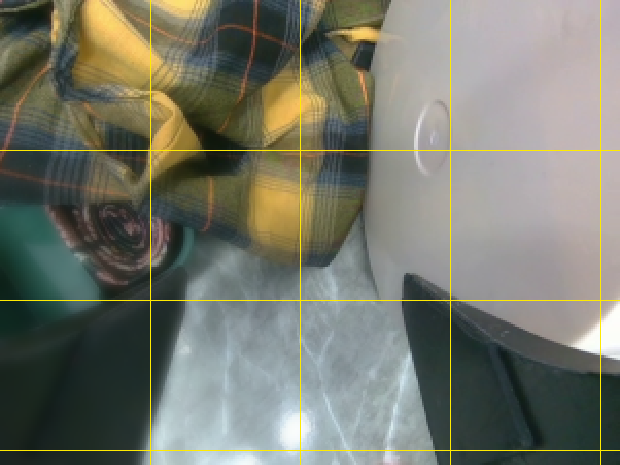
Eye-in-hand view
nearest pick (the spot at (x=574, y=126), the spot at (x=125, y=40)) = the spot at (x=574, y=126)
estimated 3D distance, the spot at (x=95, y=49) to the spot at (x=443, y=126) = 169 millimeters
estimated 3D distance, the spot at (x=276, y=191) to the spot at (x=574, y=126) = 186 millimeters
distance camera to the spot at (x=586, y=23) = 109 millimeters
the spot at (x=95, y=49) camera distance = 175 millimeters
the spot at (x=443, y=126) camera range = 184 millimeters
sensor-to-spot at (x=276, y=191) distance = 267 millimeters
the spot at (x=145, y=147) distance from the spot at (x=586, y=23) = 192 millimeters
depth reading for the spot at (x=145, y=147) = 202 millimeters
